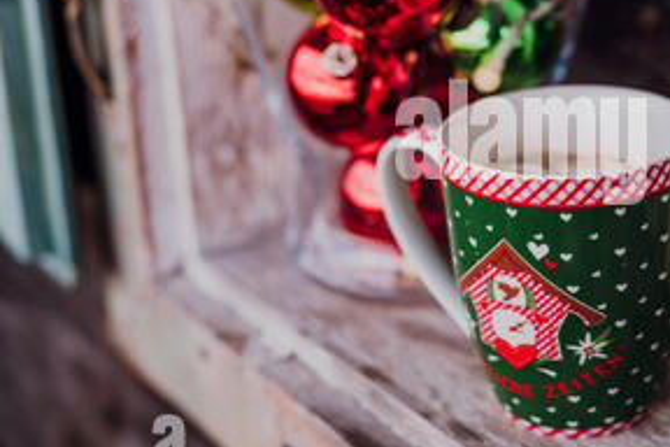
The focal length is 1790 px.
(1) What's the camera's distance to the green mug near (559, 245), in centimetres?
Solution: 56.9 cm
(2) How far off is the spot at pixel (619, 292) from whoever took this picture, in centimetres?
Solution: 57.9 cm
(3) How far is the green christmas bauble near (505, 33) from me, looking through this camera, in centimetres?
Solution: 65.8 cm
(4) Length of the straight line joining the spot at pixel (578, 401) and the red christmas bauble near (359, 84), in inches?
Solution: 5.6 in
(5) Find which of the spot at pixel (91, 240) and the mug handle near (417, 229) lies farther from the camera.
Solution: the spot at pixel (91, 240)
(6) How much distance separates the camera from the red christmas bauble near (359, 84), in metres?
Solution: 0.654 m
